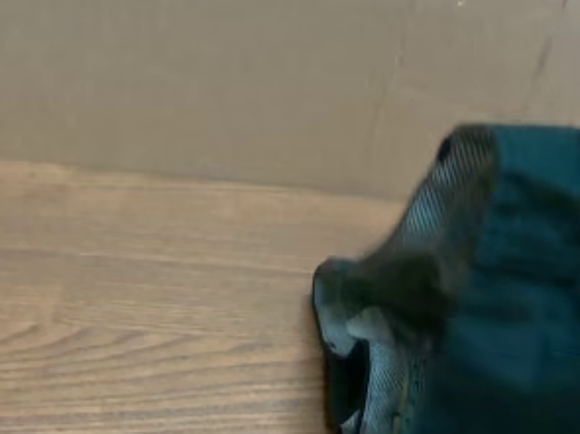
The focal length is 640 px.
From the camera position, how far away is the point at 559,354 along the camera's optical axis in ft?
0.80

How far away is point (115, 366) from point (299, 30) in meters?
0.35

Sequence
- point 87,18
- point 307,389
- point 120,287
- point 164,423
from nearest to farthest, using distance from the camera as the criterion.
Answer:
point 164,423
point 307,389
point 120,287
point 87,18

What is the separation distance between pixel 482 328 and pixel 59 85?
449 mm

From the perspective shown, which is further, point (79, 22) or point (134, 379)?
point (79, 22)

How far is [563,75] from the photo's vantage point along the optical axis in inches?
25.77

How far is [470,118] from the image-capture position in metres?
0.65

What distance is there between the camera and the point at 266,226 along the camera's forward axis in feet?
1.82

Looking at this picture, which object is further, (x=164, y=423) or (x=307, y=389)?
(x=307, y=389)

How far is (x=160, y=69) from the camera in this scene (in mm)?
572

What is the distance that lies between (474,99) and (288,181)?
19.3 cm

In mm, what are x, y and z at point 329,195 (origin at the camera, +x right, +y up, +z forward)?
(36, 20, 644)

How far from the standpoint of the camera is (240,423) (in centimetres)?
33.4

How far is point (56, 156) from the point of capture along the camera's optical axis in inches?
23.06

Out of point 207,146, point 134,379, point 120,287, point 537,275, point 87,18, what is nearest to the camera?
point 537,275

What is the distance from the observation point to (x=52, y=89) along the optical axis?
55.9 centimetres

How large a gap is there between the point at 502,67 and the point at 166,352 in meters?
0.44

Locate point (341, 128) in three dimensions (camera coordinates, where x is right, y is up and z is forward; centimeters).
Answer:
(4.6, 8.3, 63.1)

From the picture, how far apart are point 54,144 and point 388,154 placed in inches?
12.70

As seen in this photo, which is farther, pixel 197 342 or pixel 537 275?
pixel 197 342

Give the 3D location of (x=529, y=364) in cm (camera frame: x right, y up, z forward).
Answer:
(8.6, -5.4, 24.1)

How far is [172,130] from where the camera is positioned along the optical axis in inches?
23.51

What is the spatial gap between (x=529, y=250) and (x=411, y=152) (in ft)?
1.40
